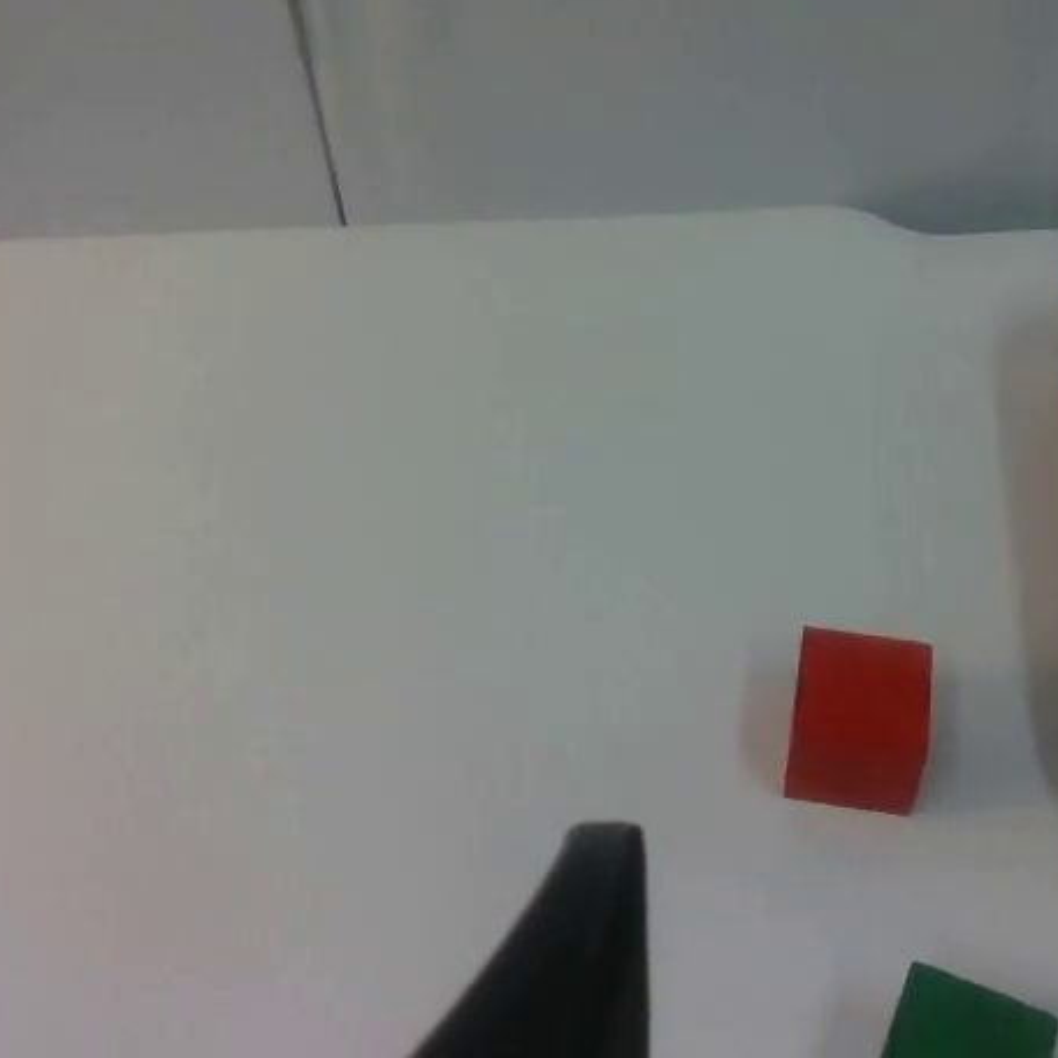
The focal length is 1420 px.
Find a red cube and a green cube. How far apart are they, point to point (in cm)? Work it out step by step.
Red cube: at (861, 720), depth ≈ 51.3 cm
Green cube: at (968, 1024), depth ≈ 44.8 cm
Offset across the image ≈ 8.9 cm
Depth offset = 51.3 − 44.8 = 6.5 cm
Straight-line distance = √(offset across the image² + depth offset²) = √(8.9² + 6.5²) = 11.0 cm
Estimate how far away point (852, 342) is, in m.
0.704
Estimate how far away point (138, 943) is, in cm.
50.7
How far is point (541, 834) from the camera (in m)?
0.537
